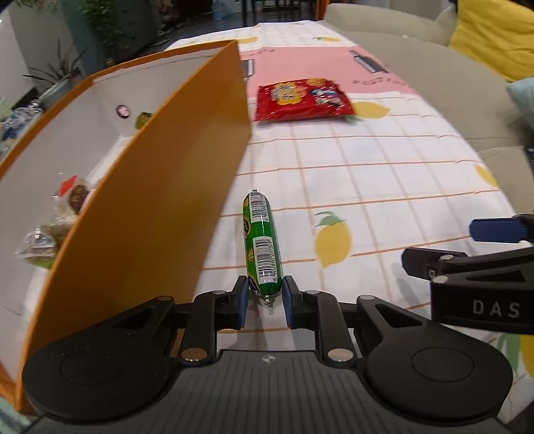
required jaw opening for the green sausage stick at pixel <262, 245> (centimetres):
2
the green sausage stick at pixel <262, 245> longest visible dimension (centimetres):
8
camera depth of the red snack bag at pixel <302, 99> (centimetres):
27
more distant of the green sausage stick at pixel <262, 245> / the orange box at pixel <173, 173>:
green sausage stick
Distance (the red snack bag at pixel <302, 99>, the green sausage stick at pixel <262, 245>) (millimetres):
207
